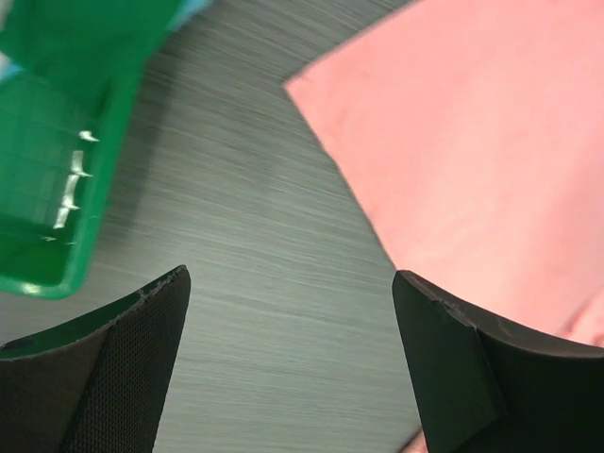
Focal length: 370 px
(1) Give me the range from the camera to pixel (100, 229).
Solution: About 295 millimetres
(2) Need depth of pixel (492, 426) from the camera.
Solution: About 76 millimetres
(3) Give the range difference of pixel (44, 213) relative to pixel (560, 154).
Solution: About -128 millimetres
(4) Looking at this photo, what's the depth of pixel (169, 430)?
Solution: About 353 millimetres
